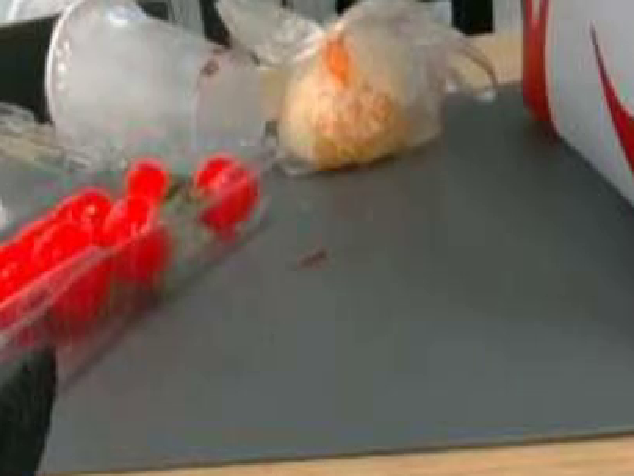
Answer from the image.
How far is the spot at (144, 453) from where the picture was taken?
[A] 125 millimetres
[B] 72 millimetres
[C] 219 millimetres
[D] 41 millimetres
C
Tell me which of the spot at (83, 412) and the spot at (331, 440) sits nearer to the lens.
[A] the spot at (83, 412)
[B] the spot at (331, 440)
B
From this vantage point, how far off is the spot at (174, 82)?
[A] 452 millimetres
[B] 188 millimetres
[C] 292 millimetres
A
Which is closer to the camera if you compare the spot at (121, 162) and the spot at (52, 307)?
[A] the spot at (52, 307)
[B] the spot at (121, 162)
A
